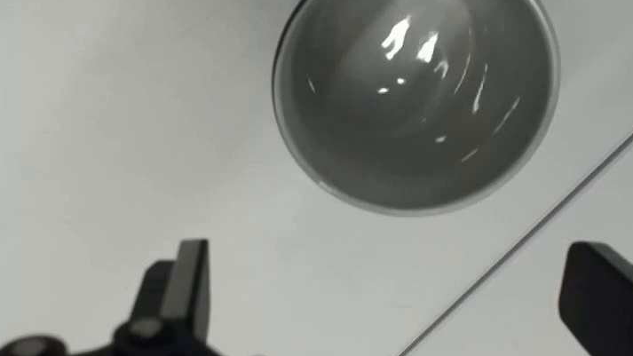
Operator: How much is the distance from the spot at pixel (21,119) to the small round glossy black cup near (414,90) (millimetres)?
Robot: approx. 183 millimeters
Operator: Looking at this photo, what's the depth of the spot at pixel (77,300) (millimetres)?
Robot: approx. 329 millimeters
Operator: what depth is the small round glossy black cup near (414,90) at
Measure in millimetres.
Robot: approx. 291 millimeters
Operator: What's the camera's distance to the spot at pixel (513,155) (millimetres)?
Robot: approx. 247 millimeters
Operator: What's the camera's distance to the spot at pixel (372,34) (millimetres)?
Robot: approx. 285 millimeters
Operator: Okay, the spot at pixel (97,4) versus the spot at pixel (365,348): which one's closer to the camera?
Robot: the spot at pixel (97,4)
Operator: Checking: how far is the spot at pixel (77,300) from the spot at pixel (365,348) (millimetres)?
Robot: approx. 151 millimeters
